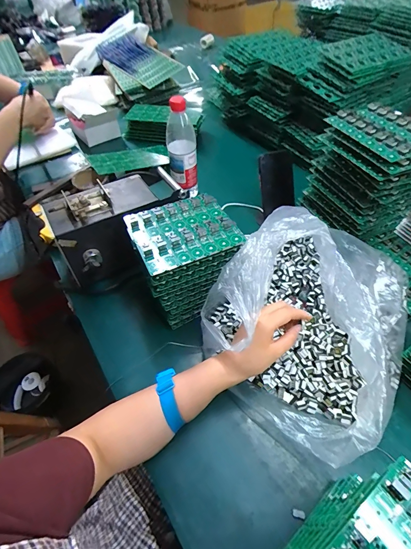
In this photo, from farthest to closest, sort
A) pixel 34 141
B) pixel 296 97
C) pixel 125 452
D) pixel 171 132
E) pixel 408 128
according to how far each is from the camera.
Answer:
pixel 34 141, pixel 296 97, pixel 171 132, pixel 408 128, pixel 125 452

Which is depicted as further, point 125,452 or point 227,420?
point 227,420

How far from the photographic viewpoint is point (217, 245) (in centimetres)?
44.7

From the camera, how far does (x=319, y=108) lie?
721 millimetres

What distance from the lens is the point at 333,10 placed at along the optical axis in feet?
2.673

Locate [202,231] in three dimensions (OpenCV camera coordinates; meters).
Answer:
(-0.005, -0.065, 0.461)

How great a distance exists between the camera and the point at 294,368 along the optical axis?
1.466ft

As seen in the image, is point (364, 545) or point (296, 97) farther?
point (296, 97)

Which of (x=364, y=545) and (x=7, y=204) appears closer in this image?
(x=364, y=545)

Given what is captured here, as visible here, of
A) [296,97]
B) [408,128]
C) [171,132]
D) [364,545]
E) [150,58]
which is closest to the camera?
[364,545]

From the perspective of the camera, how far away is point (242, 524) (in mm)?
352

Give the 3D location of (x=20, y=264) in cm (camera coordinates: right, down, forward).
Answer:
(-56.4, -3.0, 92.0)

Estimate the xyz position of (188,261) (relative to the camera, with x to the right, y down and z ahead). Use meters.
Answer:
(-0.024, -0.018, 0.427)

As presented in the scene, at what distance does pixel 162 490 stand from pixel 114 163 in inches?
27.58

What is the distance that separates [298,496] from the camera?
372mm

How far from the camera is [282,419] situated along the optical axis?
0.409 meters

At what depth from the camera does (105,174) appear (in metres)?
0.741

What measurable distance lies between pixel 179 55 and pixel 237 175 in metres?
0.764

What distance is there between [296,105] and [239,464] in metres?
0.778

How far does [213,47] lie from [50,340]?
5.017 feet

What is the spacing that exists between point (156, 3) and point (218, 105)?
1215 millimetres

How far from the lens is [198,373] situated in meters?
0.403

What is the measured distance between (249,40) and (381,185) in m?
0.642
